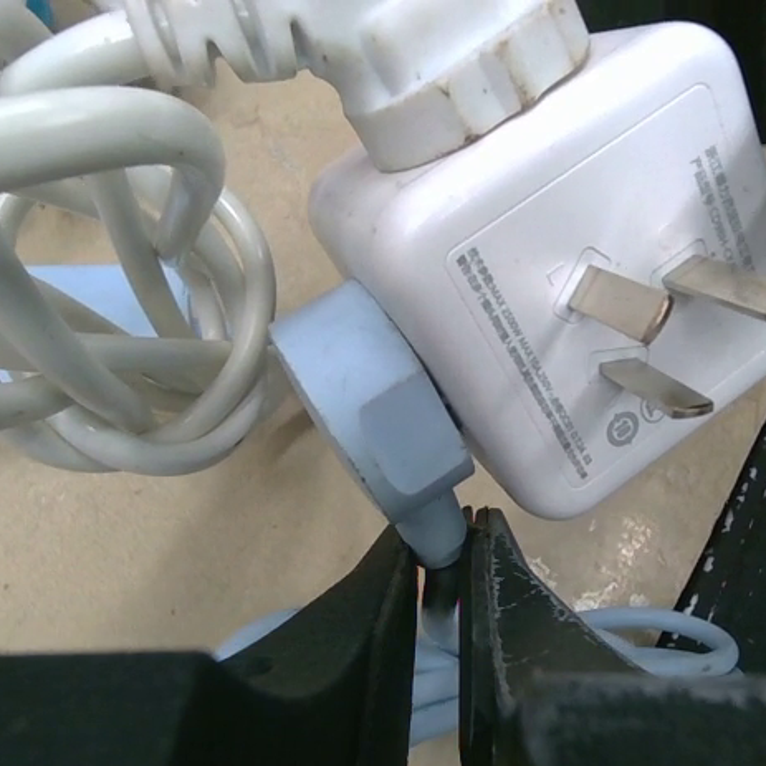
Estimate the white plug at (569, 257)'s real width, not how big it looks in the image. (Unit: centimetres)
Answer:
5.5 cm
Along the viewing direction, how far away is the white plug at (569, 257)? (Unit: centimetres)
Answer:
9.3 cm
